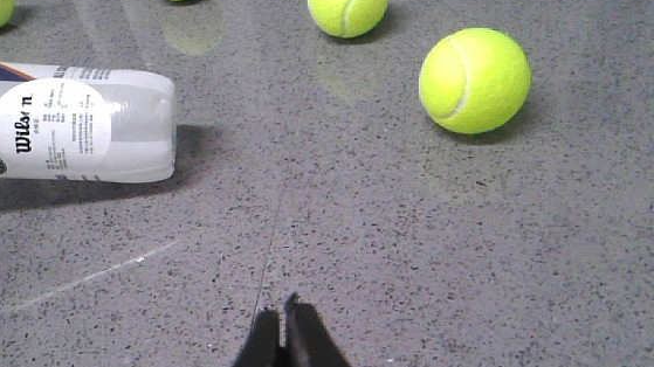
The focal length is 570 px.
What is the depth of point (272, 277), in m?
0.326
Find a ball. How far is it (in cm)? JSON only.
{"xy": [475, 73], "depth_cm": 34.8}
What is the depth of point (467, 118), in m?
0.361
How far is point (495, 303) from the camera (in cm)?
29.4
